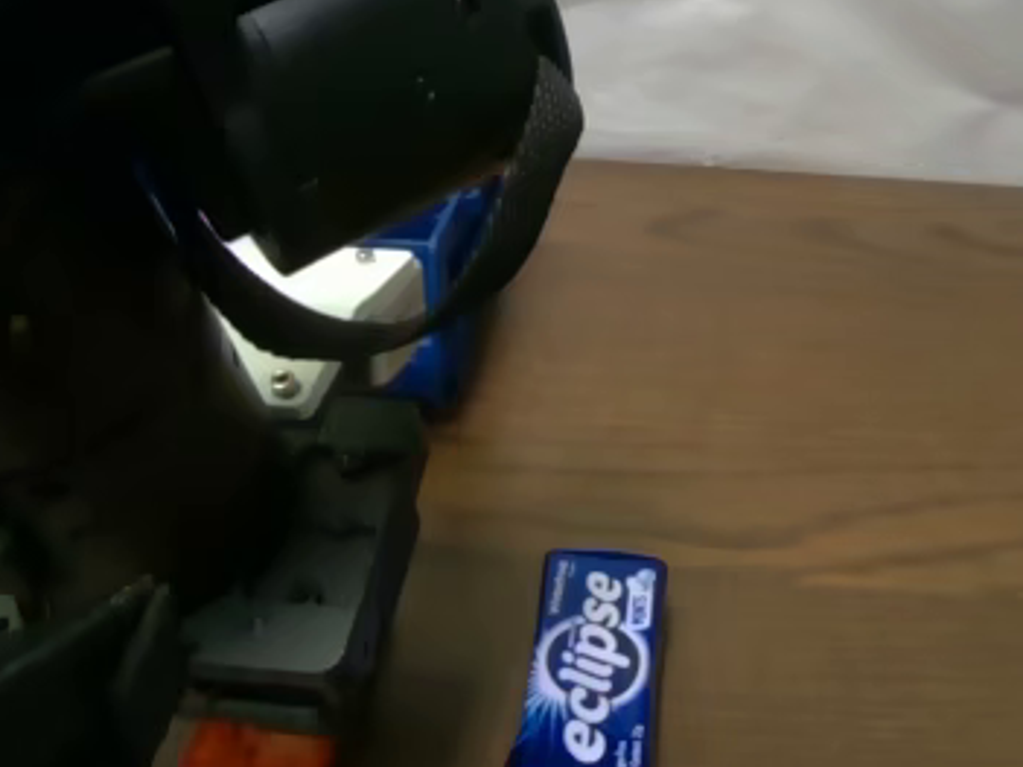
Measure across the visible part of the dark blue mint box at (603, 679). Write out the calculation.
Actual size ~ 3.4 cm
Edge pixels: (532, 676), (657, 683)
Size in pixels = sqrt((657 - 532)**2 + (683 - 676)**2) = 125 px
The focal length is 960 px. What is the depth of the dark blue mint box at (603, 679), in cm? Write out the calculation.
Distance from the camera = focal length * actual size / size in pixels = 960 * 3.4 / 125 = 26.1 cm
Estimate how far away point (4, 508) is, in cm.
15.1
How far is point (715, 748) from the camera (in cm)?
27.0
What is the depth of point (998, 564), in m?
0.335
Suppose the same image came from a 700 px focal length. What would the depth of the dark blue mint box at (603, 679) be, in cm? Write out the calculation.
Distance from the camera = focal length * actual size / size in pixels = 700 * 3.4 / 125 = 19.0 cm
